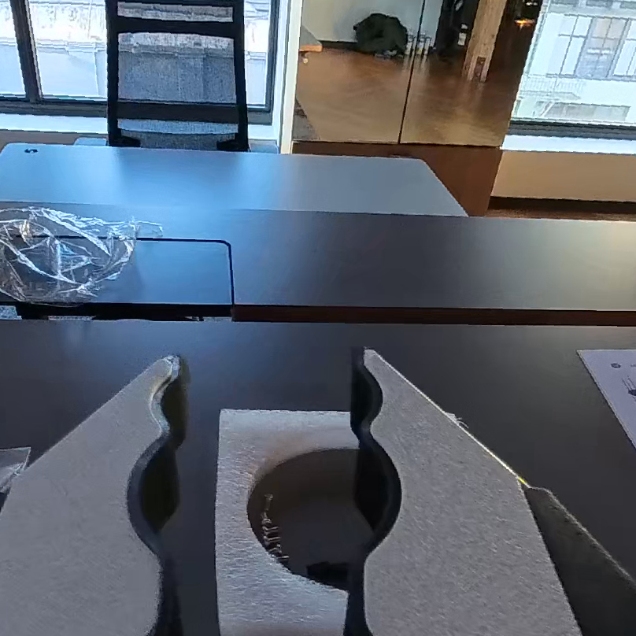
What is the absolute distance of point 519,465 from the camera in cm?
30.8

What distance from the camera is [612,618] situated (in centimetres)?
7.2

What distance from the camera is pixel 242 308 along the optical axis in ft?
1.361

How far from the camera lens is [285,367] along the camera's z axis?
360 mm

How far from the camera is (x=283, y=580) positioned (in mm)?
221

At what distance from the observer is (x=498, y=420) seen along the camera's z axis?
338 millimetres

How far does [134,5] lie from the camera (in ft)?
7.102

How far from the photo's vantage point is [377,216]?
0.560 metres

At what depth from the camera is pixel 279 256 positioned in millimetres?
481
